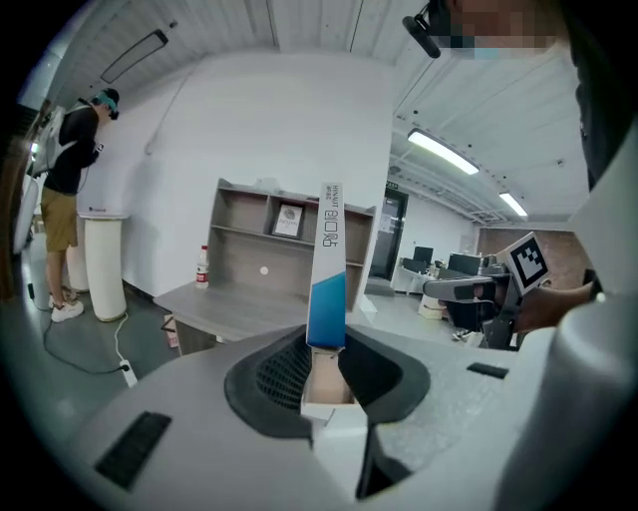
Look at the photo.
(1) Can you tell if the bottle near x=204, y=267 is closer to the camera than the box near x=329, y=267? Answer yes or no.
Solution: No
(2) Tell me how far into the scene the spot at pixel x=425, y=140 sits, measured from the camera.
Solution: 124.2 centimeters
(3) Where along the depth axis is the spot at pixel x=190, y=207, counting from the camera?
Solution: 79.4 centimeters
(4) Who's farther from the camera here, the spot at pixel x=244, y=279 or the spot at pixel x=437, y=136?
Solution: The spot at pixel x=437, y=136
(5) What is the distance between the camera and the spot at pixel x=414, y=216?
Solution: 341.3 centimeters
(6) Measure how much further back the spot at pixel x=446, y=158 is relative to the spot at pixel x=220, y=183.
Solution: 68.5 centimeters
